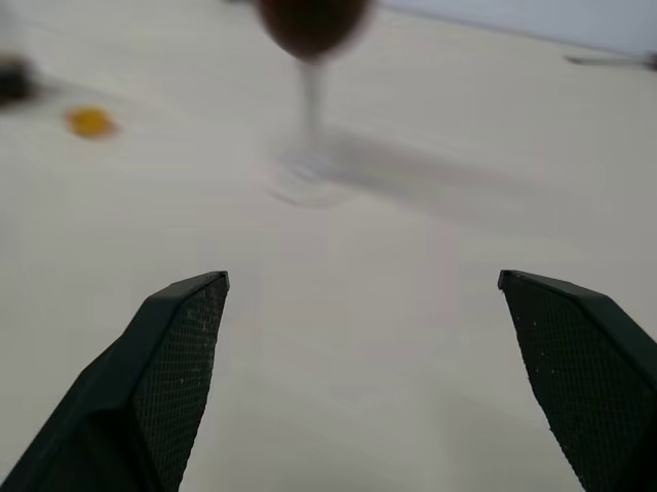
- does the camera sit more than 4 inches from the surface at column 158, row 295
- No
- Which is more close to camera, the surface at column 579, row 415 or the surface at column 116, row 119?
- The surface at column 579, row 415
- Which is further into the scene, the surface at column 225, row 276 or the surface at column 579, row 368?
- The surface at column 225, row 276
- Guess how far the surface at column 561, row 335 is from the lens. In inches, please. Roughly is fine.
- ~3 inches
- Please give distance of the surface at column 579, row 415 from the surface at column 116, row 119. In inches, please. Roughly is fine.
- ~16 inches
